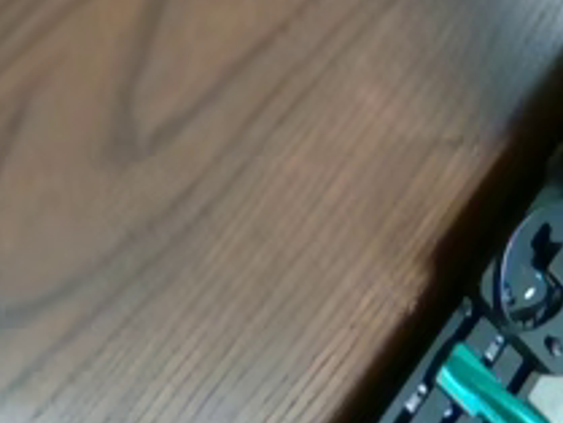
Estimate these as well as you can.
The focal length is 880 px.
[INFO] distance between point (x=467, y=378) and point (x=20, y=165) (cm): 22.1
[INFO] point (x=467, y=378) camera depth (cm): 41.5
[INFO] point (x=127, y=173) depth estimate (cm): 37.1
